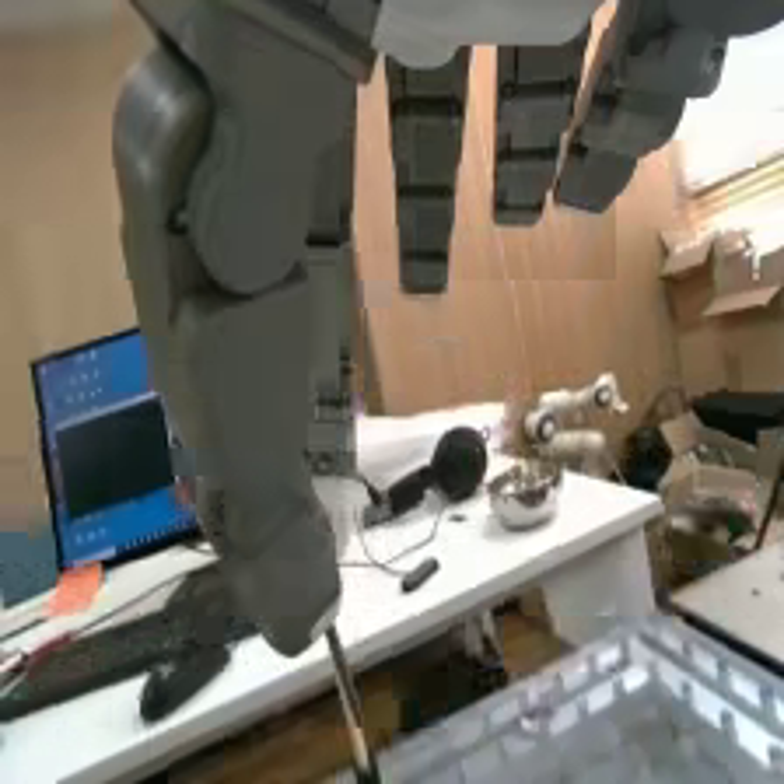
object width the metal bowl (centimetres) = 10.6
